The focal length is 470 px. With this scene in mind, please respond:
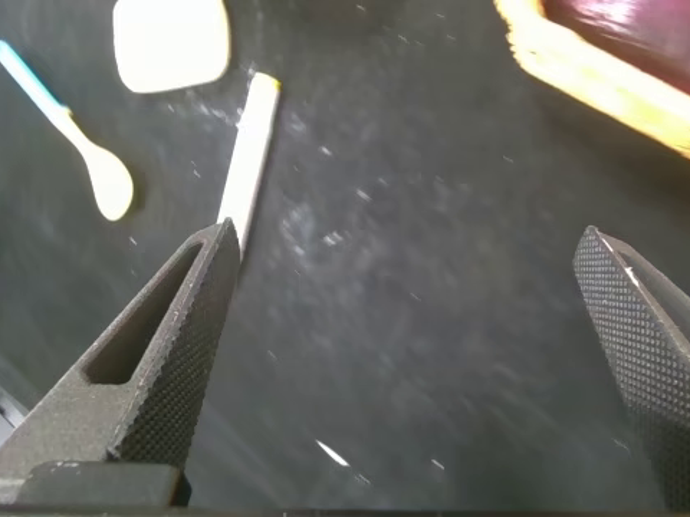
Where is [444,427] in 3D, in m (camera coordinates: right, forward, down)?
(0.063, 0.287, 0.105)

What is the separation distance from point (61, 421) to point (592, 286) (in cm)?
11.8

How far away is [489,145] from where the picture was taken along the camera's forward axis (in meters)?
0.258

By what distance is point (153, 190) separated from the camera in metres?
0.365

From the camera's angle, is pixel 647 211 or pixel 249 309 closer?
pixel 647 211

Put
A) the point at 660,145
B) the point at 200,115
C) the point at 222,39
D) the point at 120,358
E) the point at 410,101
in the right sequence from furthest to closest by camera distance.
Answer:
the point at 200,115 → the point at 222,39 → the point at 410,101 → the point at 660,145 → the point at 120,358

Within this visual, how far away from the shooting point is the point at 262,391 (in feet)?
1.124

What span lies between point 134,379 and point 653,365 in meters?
0.097

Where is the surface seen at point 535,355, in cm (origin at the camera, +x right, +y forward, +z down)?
(10.9, 25.9, 5.5)

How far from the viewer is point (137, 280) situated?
382mm

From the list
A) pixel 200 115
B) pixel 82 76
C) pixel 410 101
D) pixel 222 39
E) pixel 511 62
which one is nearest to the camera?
pixel 511 62

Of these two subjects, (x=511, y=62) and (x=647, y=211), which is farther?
(x=511, y=62)

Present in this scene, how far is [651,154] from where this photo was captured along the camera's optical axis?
225mm

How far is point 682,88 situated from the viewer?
0.179 m

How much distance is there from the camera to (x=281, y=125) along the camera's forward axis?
1.027 ft

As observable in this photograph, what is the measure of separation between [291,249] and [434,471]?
0.566ft

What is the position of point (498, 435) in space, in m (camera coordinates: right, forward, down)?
(0.092, 0.273, 0.106)

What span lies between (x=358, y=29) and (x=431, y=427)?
0.250m

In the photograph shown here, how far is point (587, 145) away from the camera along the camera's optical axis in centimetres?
23.7

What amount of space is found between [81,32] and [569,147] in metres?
0.375

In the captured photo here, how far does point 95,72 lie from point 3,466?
0.385m

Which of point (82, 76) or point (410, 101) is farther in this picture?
point (82, 76)

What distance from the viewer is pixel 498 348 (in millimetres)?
268
